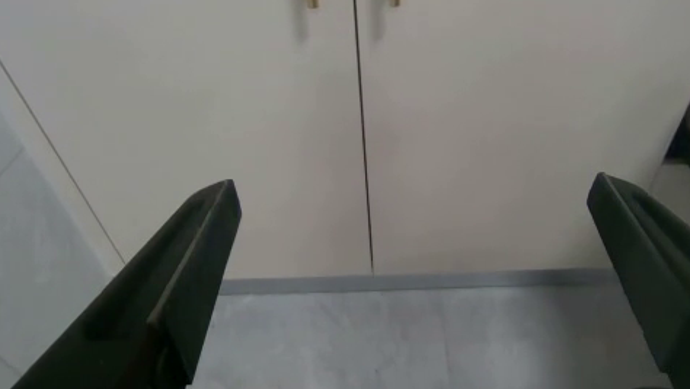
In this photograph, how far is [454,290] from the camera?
0.852m

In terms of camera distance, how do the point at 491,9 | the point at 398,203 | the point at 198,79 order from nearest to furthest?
1. the point at 491,9
2. the point at 198,79
3. the point at 398,203

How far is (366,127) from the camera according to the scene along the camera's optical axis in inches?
23.25

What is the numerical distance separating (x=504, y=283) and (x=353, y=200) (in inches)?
14.49

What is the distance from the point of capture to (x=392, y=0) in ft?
1.549

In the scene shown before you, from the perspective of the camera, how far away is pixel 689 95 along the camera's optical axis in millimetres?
537

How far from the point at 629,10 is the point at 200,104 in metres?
0.488

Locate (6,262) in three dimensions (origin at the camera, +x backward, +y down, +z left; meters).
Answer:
(-0.590, 0.083, 0.408)

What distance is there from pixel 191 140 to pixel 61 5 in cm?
19.0

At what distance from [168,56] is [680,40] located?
1.858 feet

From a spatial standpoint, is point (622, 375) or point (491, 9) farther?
point (622, 375)

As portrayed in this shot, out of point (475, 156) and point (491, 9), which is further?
point (475, 156)

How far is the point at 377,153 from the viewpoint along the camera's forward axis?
0.617m

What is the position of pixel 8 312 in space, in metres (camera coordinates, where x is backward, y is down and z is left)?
(-0.592, 0.144, 0.409)

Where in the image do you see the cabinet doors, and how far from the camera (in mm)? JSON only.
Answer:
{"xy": [500, 92], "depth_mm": 550}

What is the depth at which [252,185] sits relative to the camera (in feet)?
2.160

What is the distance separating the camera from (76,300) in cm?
69.6

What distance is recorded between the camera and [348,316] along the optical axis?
2.727 ft
